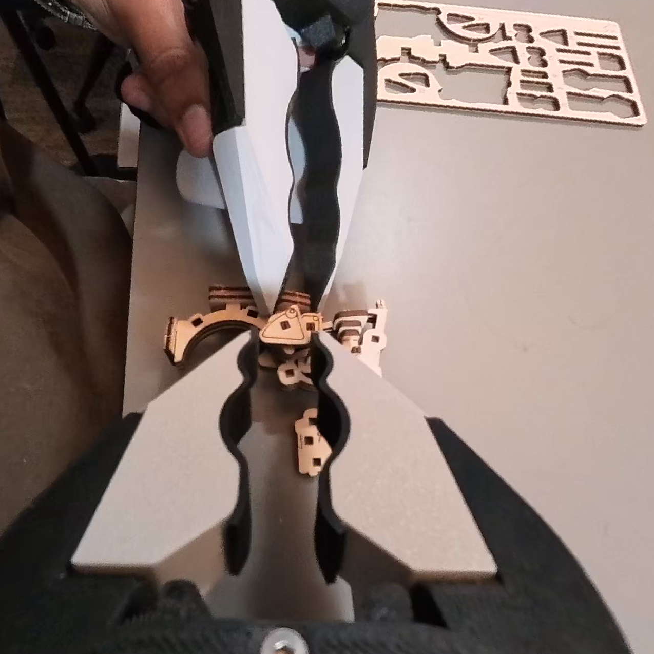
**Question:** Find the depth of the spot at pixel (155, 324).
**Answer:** about 0.178 metres

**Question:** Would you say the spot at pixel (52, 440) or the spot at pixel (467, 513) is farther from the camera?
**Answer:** the spot at pixel (52, 440)

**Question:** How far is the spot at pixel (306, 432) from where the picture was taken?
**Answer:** about 0.164 metres

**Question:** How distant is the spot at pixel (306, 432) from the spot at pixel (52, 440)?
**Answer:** about 0.097 metres

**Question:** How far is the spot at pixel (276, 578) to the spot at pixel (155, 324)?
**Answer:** about 0.116 metres

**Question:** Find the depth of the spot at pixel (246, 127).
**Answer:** about 0.137 metres

